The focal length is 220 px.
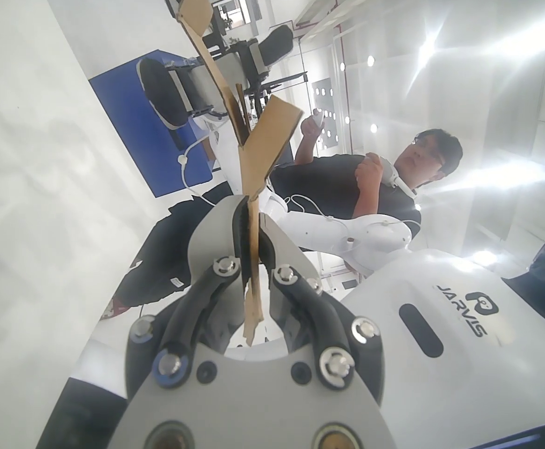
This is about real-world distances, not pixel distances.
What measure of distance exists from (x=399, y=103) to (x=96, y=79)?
6.444 m

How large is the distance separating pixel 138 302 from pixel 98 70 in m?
1.748

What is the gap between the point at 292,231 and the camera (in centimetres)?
55.2

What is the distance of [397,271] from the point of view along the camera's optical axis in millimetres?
356

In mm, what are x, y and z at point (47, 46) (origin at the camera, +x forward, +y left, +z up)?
(355, 440, 351)

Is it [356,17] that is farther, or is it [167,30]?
[356,17]

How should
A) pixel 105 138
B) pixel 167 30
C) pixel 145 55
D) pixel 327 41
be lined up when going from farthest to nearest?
pixel 327 41
pixel 167 30
pixel 145 55
pixel 105 138

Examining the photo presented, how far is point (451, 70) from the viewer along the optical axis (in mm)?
4157

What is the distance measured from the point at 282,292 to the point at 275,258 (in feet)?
0.062

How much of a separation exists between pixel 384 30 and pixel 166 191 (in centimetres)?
690.9

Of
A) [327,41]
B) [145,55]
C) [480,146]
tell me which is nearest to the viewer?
[145,55]

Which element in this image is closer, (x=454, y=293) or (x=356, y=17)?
(x=454, y=293)

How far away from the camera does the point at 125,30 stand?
1.993 metres

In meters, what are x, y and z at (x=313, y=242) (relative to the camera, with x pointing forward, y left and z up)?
(0.545, -0.097, -0.043)

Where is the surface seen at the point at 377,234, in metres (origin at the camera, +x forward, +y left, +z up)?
(0.482, -0.219, -0.020)

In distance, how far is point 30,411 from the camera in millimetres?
216

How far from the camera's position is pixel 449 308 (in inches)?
10.85

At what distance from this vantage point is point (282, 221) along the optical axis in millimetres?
558

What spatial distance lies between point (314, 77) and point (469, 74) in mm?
4216

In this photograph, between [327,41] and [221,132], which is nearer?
[221,132]

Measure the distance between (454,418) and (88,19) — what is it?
8.882 feet

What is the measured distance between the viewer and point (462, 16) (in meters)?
3.670

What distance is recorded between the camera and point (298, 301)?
81mm
